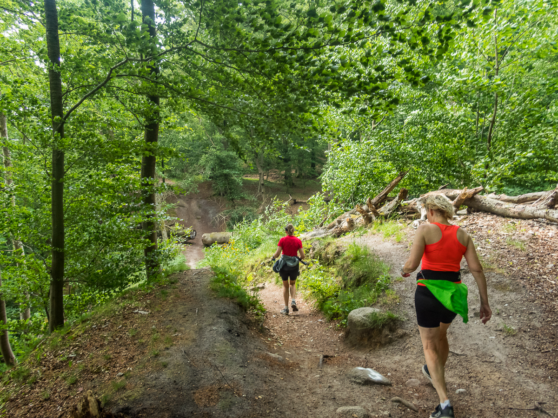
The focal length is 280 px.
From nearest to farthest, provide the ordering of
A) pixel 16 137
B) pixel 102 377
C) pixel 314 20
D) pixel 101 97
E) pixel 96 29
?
pixel 314 20 → pixel 102 377 → pixel 96 29 → pixel 101 97 → pixel 16 137

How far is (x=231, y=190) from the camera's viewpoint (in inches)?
984

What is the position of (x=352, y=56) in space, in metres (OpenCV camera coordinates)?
(0.77, -1.60, 2.92)

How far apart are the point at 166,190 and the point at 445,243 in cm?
493

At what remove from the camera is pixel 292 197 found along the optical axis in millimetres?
28922

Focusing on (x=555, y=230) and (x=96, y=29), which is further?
(x=555, y=230)

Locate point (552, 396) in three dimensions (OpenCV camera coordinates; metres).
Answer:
(2.90, 1.99, 2.95)

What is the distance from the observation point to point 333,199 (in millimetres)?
13039

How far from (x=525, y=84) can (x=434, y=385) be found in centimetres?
1191

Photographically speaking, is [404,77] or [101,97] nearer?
[404,77]

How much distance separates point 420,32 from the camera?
2729mm

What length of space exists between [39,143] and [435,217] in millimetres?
6607

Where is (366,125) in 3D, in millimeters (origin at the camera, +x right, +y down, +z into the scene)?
(3839, -3676, 12180)

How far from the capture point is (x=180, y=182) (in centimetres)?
2195

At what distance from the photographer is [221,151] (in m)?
23.8

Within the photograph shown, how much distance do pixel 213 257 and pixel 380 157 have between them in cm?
872

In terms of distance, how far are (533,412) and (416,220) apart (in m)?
5.94

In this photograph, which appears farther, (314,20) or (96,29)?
(96,29)

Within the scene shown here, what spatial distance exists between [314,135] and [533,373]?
398cm

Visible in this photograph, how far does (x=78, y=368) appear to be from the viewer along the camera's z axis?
360cm

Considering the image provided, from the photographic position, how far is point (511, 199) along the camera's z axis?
7.22 meters

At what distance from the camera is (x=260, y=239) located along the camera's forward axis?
48.0 feet

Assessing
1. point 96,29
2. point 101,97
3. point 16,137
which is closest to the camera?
point 96,29
